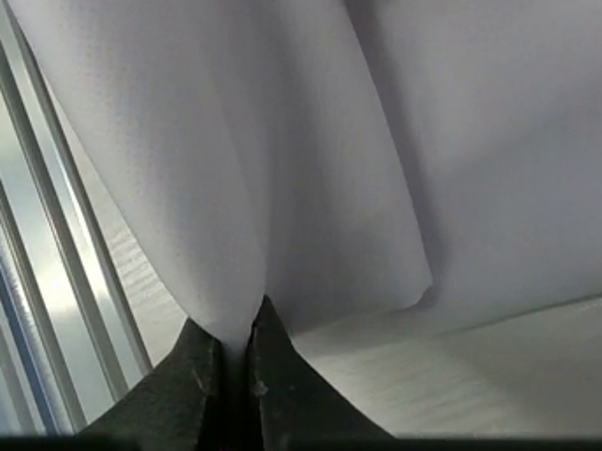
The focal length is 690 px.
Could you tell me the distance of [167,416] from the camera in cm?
8.4

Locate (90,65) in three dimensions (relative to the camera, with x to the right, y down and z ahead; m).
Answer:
(-0.036, -0.027, 0.115)

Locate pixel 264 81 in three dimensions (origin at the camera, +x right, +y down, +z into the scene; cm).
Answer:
(-0.8, -3.0, 14.2)

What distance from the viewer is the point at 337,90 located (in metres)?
0.147

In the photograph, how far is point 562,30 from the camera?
12.8 centimetres

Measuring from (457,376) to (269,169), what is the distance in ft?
0.200

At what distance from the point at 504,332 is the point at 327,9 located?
77mm

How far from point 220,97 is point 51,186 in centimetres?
12.6

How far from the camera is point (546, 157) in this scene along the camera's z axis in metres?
0.134

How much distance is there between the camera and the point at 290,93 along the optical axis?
145 mm

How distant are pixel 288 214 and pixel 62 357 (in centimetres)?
13.7

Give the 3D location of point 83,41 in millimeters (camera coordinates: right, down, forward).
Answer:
(-37, -32, 114)

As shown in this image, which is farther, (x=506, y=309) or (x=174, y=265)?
(x=506, y=309)

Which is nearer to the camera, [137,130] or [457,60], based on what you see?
[137,130]

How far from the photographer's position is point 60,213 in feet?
0.761

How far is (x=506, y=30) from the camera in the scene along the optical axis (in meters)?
0.134

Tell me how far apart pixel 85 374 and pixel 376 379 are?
0.117m

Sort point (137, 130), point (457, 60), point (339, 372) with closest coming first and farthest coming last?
point (137, 130) < point (457, 60) < point (339, 372)

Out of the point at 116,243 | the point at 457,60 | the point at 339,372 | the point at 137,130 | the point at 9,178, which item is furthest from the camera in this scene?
the point at 9,178

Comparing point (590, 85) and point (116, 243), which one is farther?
point (116, 243)

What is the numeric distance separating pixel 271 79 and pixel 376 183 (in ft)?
0.102

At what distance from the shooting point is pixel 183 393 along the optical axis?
92 millimetres

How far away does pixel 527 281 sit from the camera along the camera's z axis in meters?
0.140
